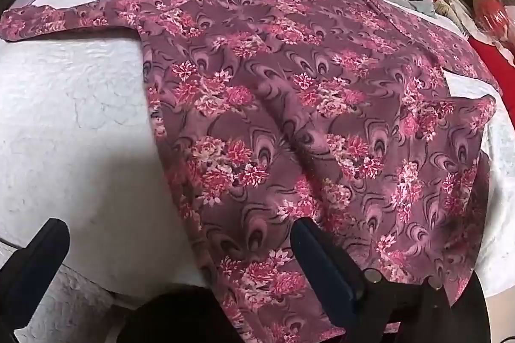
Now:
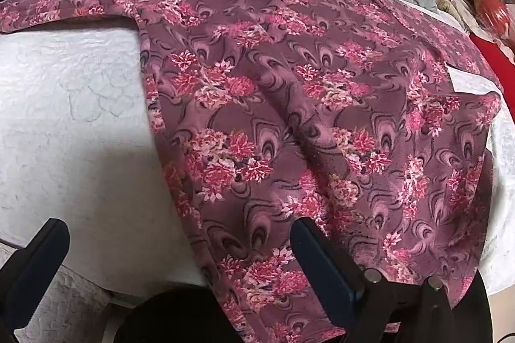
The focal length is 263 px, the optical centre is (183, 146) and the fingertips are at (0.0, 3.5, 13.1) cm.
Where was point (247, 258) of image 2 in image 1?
[245, 259]
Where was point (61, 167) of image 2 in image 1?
[67, 173]
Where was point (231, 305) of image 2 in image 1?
[229, 303]
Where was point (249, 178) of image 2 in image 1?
[246, 183]
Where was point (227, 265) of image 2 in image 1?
[225, 266]
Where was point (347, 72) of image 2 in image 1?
[342, 80]
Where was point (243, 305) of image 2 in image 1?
[241, 304]
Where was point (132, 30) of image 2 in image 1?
[135, 40]
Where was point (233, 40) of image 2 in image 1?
[231, 50]
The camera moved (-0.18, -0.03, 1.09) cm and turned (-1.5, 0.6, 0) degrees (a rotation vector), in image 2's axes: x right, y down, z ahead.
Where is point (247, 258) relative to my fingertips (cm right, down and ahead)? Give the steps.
Same point in image 1: (245, 259)
Lens distortion: too large to triangulate
Estimated depth ~ 16.6 cm
Right of the camera ~ 4.4 cm
Down from the camera ~ 7.7 cm
Offset = (right, down, depth) - fingertips = (4.4, 7.7, 16.6) - (0.0, 3.5, 13.1) = (4.4, 4.2, 3.5) cm
Is that point where the fingertips would close? no
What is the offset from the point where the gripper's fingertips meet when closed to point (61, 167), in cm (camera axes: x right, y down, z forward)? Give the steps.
Same point in image 1: (67, 173)
Lens distortion: small
With the camera's turn undone = (67, 173) rotated by (1.5, -0.6, 0) degrees = (64, 166)
Shift in x = 64 - 61 = 3 px, too small to triangulate
Estimated depth ~ 22.2 cm
Right of the camera ~ -11.2 cm
Down from the camera ~ 1.9 cm
Offset = (right, down, depth) - fingertips = (-11.2, 1.9, 22.2) - (0.0, 3.5, 13.1) = (-11.2, -1.6, 9.1) cm
Is that point where the fingertips would close? no
